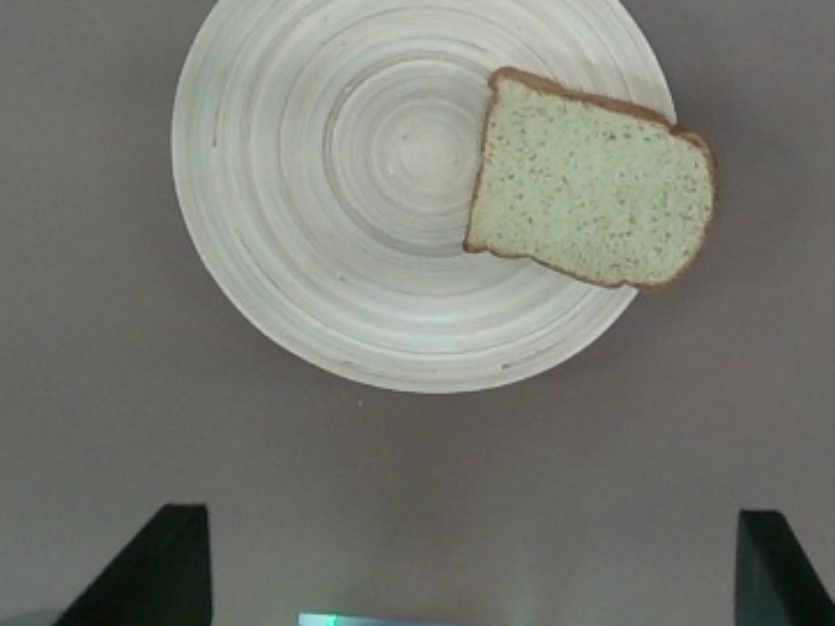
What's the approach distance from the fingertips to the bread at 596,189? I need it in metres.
0.363 metres
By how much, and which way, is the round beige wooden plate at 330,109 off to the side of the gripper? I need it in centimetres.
left 11.5 centimetres
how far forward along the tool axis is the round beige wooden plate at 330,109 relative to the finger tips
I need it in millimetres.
388 millimetres
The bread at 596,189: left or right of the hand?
right
